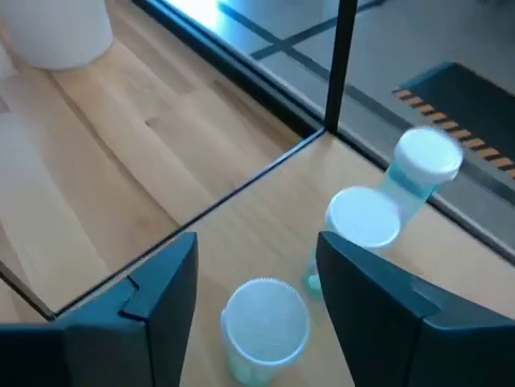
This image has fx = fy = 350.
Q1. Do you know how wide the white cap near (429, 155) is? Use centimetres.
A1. 2.6 centimetres

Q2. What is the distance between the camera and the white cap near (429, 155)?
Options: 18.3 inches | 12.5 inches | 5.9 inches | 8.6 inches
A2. 5.9 inches

